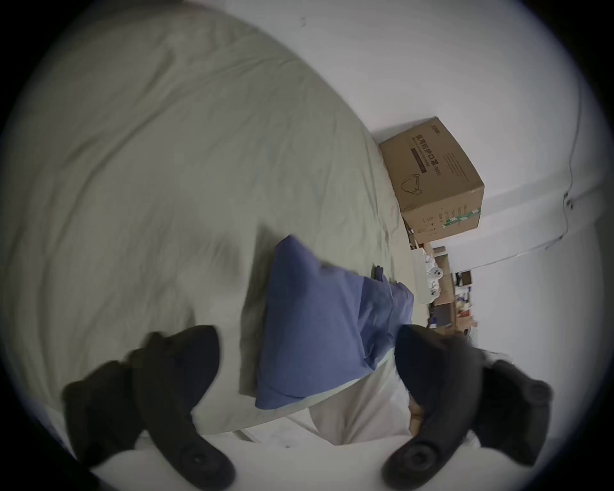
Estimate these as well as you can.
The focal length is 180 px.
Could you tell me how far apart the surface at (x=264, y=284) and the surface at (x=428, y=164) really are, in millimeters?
About 1099 mm, straight-line.
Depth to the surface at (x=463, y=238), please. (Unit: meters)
I'd estimate 1.959 m.
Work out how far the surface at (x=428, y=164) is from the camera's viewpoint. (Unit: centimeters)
It's 81.7 cm away.
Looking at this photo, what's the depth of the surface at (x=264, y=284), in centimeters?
It's roughly 16.6 cm from the lens.
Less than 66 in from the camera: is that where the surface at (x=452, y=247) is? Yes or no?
no
